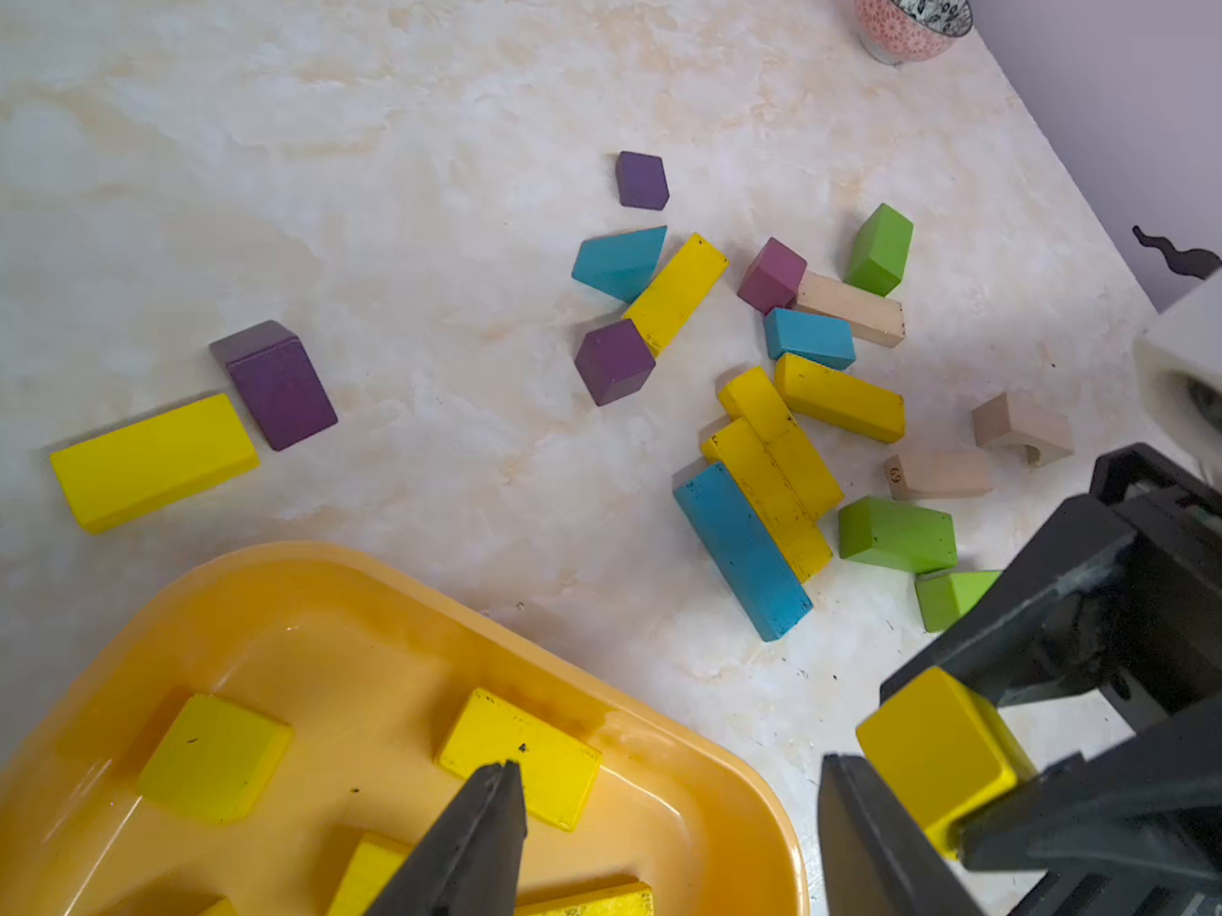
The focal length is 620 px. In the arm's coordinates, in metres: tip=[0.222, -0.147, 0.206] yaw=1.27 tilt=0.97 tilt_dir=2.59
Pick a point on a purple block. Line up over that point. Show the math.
Purple block: at (282, 386)
Spot straight below the gripper: (506, 784)
Offset right in the picture ≈ -0.114 m
Offset up in the picture ≈ 0.145 m
Picture right, in the arm's axes = (cos(yaw), sin(yaw)) = (cos(1.27), sin(1.27)) = (0.296, 0.955)
Picture up, in the arm's axes = (-sin(yaw), cos(yaw)) = (-0.955, 0.296)
Move = offset right × picture right + offset up × picture up = -0.114 × (0.296, 0.955) + 0.145 × (-0.955, 0.296) = (-0.172, -0.066) m
New position = tip + move = (0.222, -0.147) + (-0.172, -0.066) = (0.050, -0.213) m
Length of the move = √((-0.172)² + (-0.066)²) = 0.184 m
Lined up before moving (within 0.02 m)? 0.184 ≥ 0.02, so no
